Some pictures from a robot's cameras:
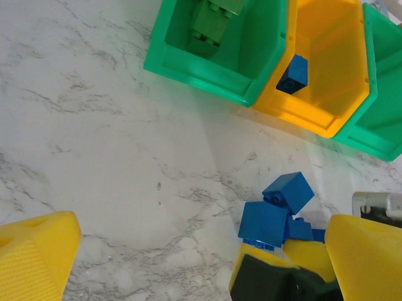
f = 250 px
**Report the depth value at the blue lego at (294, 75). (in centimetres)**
29.7

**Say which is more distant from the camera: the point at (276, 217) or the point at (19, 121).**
point at (276, 217)

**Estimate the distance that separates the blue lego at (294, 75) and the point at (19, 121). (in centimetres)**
29.0

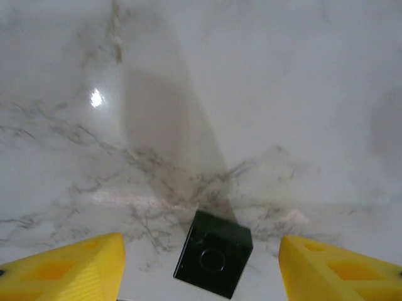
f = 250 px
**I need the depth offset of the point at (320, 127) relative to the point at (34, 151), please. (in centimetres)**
-2.3

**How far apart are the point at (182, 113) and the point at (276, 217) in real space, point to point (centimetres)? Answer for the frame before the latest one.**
14.4

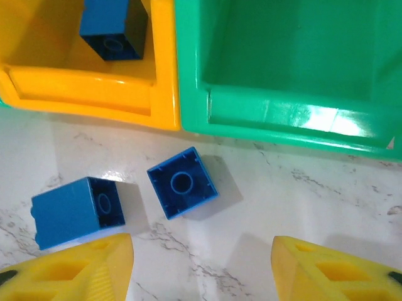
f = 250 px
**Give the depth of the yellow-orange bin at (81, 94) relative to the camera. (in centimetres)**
14.3

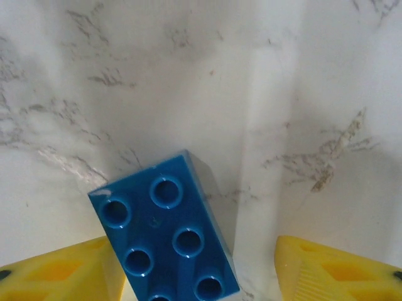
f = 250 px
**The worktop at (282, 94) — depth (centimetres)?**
9.0

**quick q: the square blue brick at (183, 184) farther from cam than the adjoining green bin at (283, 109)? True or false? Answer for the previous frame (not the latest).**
True.

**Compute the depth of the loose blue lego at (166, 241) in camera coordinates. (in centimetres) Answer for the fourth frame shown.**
7.5

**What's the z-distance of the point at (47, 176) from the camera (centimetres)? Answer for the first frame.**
20.1

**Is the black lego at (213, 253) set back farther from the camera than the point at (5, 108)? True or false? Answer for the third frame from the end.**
False.

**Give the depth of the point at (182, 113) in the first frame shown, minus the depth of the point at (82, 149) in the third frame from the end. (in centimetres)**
12.0

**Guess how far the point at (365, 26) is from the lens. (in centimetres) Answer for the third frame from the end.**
11.7

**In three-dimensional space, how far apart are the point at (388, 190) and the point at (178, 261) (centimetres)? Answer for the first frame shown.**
35.1

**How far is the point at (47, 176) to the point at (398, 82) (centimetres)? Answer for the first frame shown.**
46.3

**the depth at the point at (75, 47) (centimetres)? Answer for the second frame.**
13.6

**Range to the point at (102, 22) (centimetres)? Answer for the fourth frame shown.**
8.7

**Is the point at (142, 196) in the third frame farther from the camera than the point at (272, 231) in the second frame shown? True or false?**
True.

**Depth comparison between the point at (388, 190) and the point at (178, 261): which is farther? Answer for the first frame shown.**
point at (388, 190)

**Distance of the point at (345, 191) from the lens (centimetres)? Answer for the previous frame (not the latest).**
14.8

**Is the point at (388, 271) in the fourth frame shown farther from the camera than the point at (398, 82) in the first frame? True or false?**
False.

